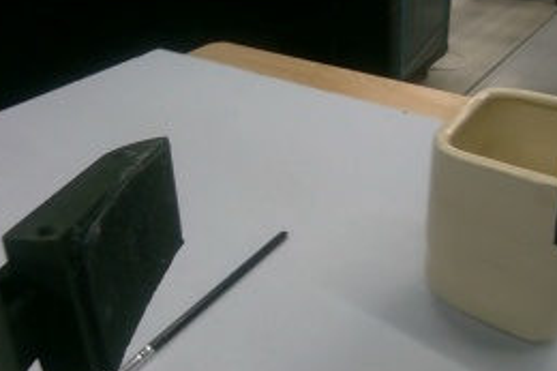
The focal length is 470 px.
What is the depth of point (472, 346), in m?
0.250
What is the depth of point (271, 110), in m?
0.495
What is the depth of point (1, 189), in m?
0.407
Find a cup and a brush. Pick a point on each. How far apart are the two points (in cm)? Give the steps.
Cup: pixel (504, 228), depth ≈ 21.2 cm
Brush: pixel (193, 312), depth ≈ 28.0 cm
Gap across the image ≈ 17.3 cm
Depth gap = 28.0 − 21.2 = 6.8 cm
Distance = √(gap across the image² + depth gap²) = √(17.3² + 6.8²) = 18.6 cm
